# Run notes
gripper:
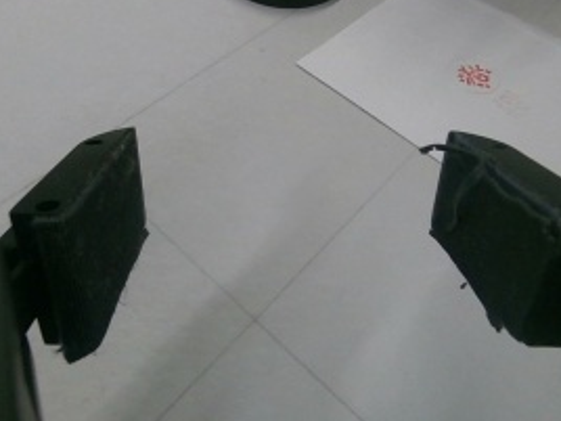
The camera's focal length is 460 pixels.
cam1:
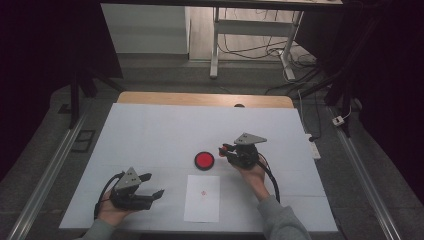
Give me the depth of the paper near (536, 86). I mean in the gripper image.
Its depth is about 0.212 m.
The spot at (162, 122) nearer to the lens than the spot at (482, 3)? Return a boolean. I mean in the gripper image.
True
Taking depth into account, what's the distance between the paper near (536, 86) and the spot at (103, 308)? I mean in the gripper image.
Straight line: 0.212 m.
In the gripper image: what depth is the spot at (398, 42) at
The spot at (398, 42) sits about 0.220 m away.
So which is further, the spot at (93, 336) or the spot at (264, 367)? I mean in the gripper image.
I think the spot at (264, 367).
